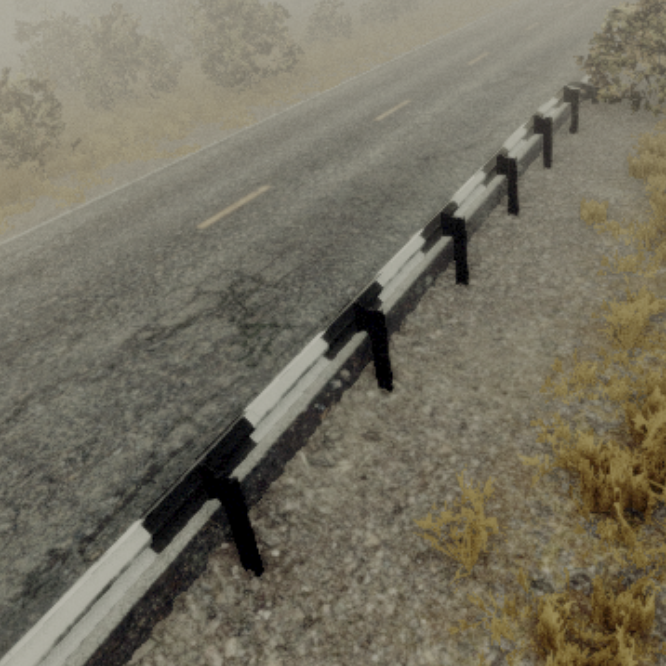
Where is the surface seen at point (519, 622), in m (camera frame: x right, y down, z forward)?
(1.10, 1.67, 3.88)

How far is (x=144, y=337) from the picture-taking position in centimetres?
661

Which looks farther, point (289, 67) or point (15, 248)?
point (289, 67)

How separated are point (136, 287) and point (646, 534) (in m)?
6.02

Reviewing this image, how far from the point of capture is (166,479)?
195 inches

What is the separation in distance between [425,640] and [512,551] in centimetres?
83

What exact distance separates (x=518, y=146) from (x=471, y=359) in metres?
4.62

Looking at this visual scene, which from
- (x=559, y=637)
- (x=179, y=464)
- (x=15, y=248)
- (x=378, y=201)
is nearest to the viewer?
(x=559, y=637)

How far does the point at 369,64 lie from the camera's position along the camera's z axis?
20868 mm

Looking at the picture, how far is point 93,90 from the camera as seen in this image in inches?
756

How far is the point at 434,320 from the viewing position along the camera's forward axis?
6.52m

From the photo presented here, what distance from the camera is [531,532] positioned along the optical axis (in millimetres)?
4340

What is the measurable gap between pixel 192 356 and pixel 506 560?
3.51m

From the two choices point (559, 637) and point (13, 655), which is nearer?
point (13, 655)

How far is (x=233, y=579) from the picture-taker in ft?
14.3

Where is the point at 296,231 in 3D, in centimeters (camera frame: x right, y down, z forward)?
(-52, -149, 841)

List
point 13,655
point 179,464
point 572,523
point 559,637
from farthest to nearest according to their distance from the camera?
point 179,464 > point 572,523 > point 559,637 > point 13,655

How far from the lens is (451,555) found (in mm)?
4182

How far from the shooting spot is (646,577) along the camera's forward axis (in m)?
3.73

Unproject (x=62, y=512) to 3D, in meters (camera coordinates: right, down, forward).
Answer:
(-2.06, 1.32, 4.78)

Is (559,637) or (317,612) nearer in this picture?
(559,637)

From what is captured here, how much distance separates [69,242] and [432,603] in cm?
785

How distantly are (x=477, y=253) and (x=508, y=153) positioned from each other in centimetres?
215
